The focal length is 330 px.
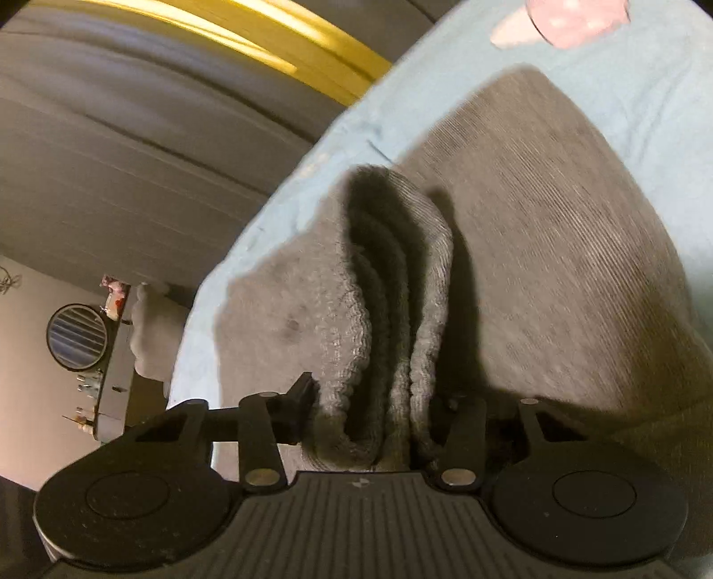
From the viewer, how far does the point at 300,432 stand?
98 millimetres

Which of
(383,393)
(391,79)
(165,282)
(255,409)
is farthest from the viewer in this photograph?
(165,282)

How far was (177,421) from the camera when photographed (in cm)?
7.6

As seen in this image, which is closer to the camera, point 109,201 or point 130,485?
point 130,485

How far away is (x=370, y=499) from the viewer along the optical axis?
0.172 ft

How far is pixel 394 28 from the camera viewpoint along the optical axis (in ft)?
2.45

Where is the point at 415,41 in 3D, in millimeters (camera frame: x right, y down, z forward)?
(152, -815, 778)

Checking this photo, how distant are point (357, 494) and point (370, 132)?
0.33m

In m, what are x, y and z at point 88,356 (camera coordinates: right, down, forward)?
(-1.691, 0.312, 1.488)

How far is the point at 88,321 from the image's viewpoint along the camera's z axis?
5.164ft

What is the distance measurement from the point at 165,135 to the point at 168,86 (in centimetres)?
19.7

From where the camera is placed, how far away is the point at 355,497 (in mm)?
53

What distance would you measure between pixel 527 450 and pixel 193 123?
4.263ft

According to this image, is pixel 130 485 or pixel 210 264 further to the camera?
pixel 210 264

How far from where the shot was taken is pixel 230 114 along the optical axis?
94.8 centimetres

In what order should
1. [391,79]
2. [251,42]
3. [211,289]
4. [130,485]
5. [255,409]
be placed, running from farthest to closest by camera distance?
[251,42], [211,289], [391,79], [255,409], [130,485]

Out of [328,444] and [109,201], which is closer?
[328,444]

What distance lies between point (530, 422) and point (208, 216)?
4.681 feet

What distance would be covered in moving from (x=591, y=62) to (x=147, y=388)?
1.86 metres

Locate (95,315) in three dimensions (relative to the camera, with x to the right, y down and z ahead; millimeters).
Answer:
(-1722, 59, 1600)

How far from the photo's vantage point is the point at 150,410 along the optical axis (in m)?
1.37

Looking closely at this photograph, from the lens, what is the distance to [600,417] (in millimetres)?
90

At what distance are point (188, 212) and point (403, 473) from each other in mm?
1452
